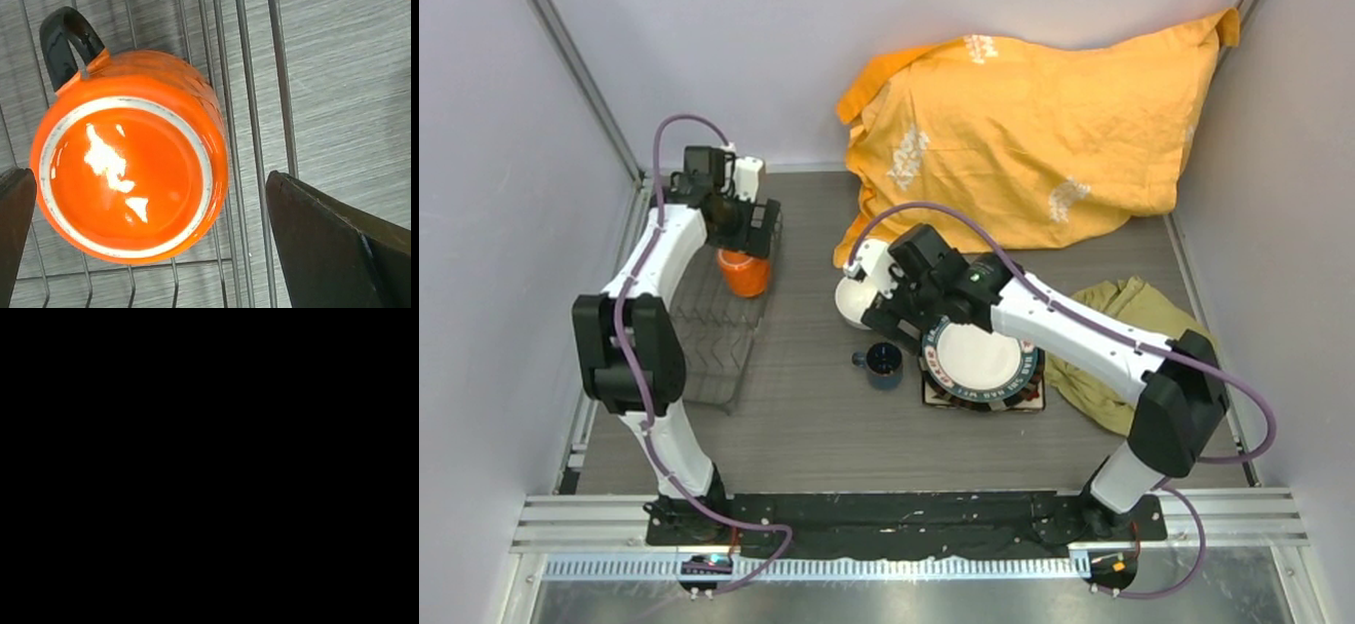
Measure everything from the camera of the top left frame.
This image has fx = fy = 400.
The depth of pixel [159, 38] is 0.25 metres.
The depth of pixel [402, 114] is 0.27 metres.
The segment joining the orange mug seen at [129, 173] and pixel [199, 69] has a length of 0.12 metres.
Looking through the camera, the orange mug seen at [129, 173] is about 0.16 metres away.
